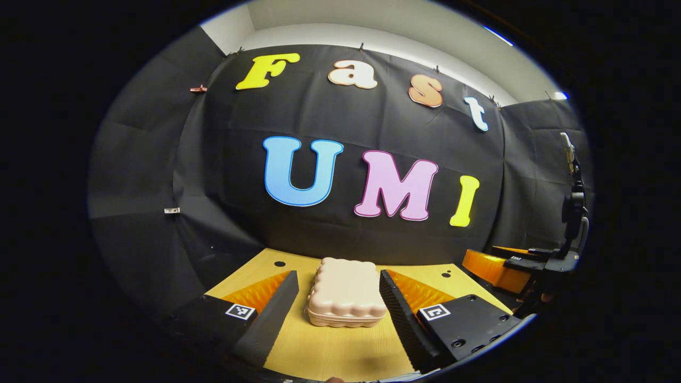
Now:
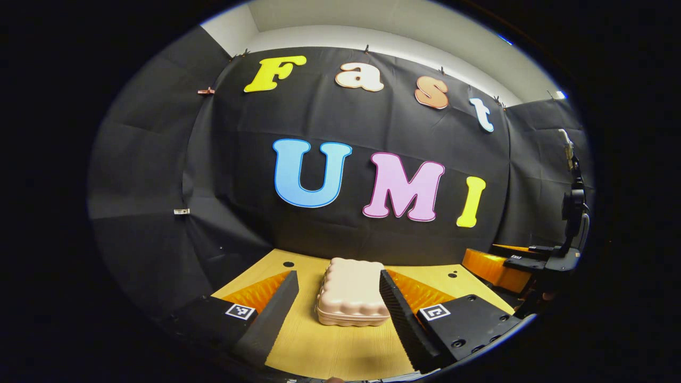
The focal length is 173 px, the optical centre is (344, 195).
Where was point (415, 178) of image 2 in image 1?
[407, 177]
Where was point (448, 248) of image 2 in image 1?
[441, 248]
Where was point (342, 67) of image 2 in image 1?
[336, 64]
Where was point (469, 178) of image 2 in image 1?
[463, 177]
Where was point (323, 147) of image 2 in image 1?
[314, 144]
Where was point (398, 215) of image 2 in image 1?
[390, 214]
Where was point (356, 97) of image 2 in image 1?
[348, 94]
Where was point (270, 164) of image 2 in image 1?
[260, 162]
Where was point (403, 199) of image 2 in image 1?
[395, 198]
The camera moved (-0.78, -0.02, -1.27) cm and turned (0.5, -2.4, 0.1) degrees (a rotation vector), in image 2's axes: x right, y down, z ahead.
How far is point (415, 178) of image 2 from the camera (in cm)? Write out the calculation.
In image 1: (407, 177)
Lens distortion: small
Without the rotation = (407, 177) rotated by (-0.5, 2.4, -0.1) degrees = (415, 178)
Parallax in x = 415 - 415 = 0 px, too small to triangulate
Estimated depth ≈ 74.6 cm
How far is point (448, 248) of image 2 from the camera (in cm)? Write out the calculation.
In image 1: (441, 248)
Lens distortion: too large to triangulate
Estimated depth ≈ 79.4 cm
